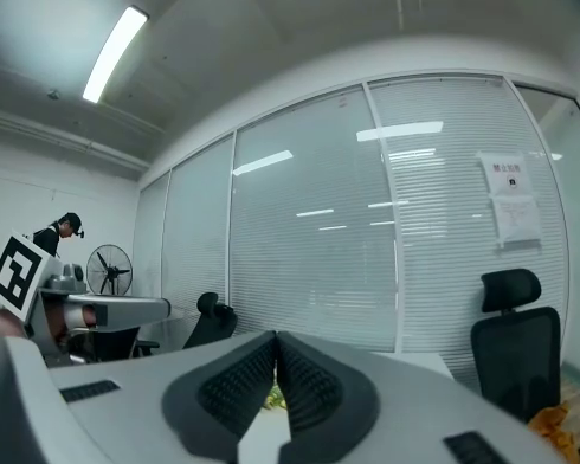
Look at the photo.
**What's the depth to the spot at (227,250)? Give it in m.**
About 1.26 m

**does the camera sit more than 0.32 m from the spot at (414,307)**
Yes

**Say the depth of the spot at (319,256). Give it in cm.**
About 97 cm

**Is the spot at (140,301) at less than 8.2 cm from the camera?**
No

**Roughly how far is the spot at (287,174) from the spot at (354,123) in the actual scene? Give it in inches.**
About 21 in

